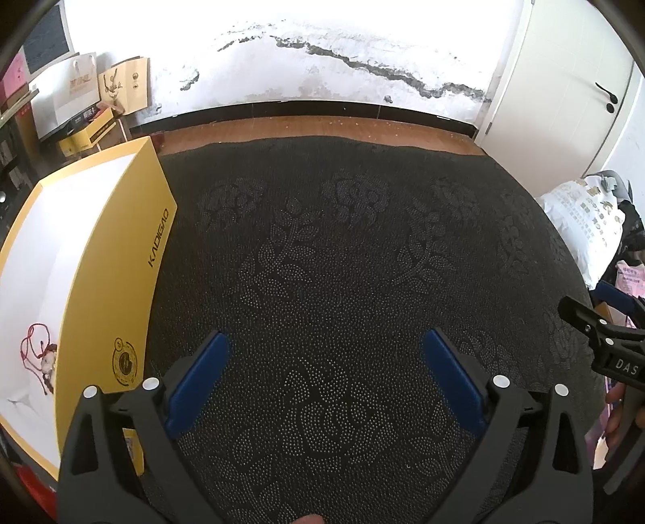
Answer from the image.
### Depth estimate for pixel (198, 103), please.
Roughly 112.6 centimetres.

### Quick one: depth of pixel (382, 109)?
Pixel (382, 109) sits about 133.3 centimetres away.

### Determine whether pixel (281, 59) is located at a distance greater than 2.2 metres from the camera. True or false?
false

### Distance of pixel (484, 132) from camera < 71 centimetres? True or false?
false

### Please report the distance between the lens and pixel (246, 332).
Maybe 19.8 centimetres.

